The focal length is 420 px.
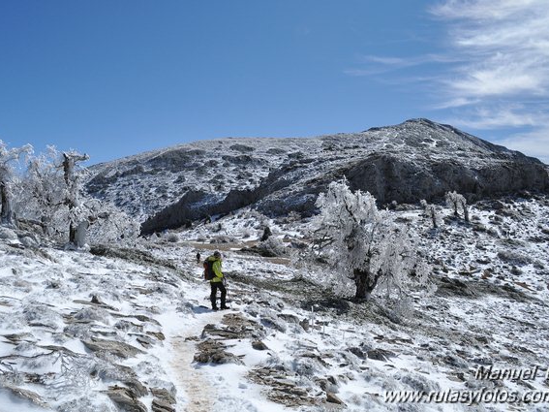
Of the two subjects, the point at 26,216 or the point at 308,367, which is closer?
the point at 308,367

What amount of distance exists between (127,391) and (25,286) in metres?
6.35

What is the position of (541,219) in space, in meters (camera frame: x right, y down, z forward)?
(39.21, 2.00, 63.29)

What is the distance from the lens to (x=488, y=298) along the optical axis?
31.9m

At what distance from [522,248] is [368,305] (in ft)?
125

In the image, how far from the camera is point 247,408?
24.1ft

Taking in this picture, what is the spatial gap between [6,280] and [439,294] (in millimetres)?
27384

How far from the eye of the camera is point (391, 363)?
11.7m

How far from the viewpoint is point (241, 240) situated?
55.9 meters

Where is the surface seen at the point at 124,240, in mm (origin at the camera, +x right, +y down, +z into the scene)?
(-10319, 2402, 28653)

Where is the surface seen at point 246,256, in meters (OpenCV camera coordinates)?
(-2.58, 4.62, 38.53)

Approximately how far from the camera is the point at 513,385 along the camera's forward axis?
1149 centimetres

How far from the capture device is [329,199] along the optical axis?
2173 cm

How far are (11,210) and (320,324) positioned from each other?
858 inches

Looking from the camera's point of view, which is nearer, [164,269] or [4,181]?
[164,269]

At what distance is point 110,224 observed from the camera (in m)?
25.3

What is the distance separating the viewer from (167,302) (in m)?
14.1

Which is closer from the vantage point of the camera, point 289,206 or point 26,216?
point 26,216

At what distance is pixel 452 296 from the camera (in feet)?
101

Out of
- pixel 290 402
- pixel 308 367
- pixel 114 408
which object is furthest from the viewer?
pixel 308 367

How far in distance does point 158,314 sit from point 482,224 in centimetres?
5764

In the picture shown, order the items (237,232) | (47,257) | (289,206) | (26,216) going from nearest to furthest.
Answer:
(47,257) < (26,216) < (237,232) < (289,206)

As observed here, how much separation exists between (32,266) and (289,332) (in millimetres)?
8945
